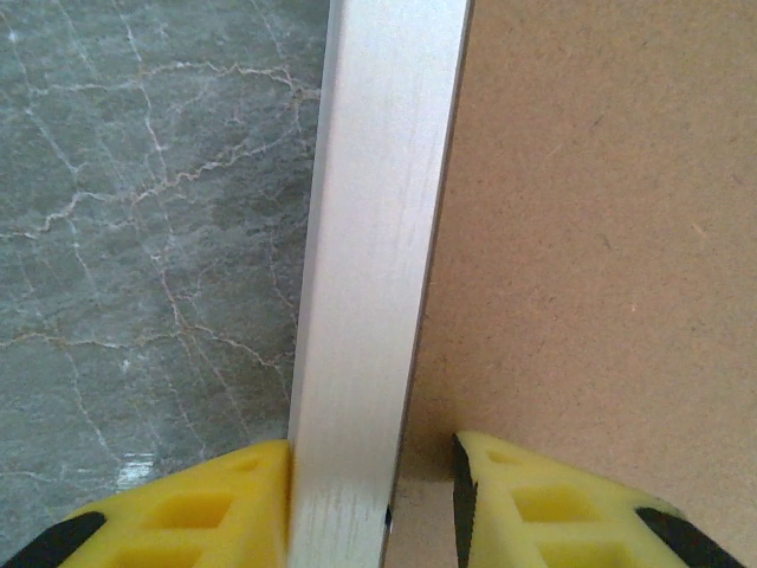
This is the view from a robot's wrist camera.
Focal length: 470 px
Calculate the tool-frame translation, excluding approach, that aligns the gripper with the brown backing board seen at (589,337).
a: right: 5.0 centimetres, up: 1.3 centimetres
b: left: 5.0 centimetres, up: 1.3 centimetres
a
What's the along-axis gap between the gripper tips and the brown backing board seen at (589,337)?
a: 2.6 centimetres
b: 1.3 centimetres
c: 4.8 centimetres
d: 0.7 centimetres
a
